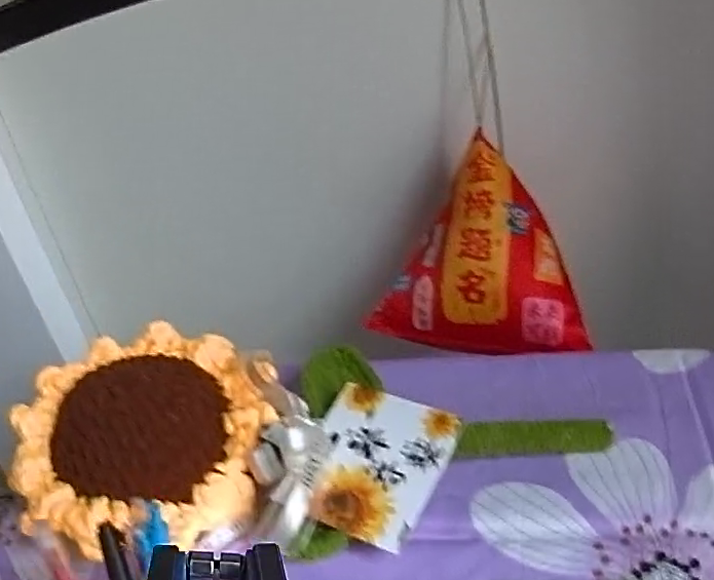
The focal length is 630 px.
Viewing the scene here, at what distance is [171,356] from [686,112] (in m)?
0.562

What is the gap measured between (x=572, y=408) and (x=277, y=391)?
220 millimetres

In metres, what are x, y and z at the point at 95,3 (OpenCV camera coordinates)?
(-0.251, -0.312, 0.575)

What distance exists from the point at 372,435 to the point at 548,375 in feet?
0.528

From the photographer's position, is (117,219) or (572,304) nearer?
(572,304)

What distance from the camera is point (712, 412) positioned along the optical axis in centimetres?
42.8

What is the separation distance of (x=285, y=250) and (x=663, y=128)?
1.447 feet

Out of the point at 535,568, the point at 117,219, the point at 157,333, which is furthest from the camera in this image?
the point at 117,219

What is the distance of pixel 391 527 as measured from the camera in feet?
1.173

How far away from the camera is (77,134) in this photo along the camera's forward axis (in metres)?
0.638

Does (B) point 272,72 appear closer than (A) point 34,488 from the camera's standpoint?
No

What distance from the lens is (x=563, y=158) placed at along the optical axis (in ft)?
2.062

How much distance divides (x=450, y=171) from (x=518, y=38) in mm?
158

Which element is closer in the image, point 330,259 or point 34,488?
point 34,488

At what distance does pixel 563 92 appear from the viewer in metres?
0.592

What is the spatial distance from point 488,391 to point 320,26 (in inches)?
14.35

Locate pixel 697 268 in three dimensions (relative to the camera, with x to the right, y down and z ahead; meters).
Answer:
(0.407, -0.041, 0.677)

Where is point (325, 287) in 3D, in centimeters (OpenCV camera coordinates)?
(-3.7, -0.2, 73.2)

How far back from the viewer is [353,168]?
0.651 metres

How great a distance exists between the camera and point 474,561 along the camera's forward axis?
355 millimetres

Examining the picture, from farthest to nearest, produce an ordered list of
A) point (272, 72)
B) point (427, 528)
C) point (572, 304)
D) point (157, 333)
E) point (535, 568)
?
1. point (272, 72)
2. point (572, 304)
3. point (157, 333)
4. point (427, 528)
5. point (535, 568)

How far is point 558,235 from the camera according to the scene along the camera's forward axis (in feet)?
2.209

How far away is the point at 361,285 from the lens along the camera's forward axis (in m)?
0.727
